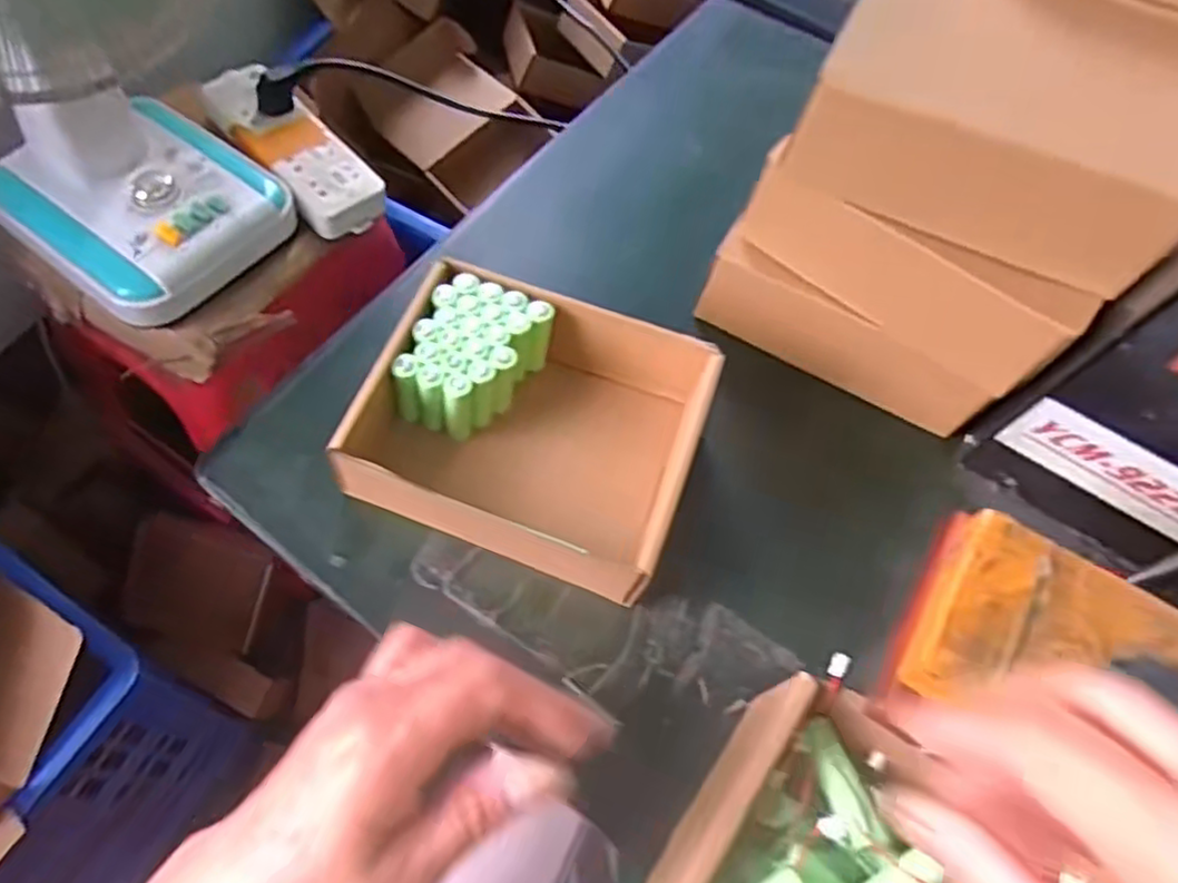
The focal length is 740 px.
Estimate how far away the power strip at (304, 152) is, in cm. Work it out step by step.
Edges: (219, 75), (369, 227)
Actual span: about 21.3 cm
Span in the image = sqrt((369 - 219)^2 + (227 - 75)^2) = 214 px
Distance = focal length * actual span / span in the image = 740 * 21.3 / 214 = 73.7 cm
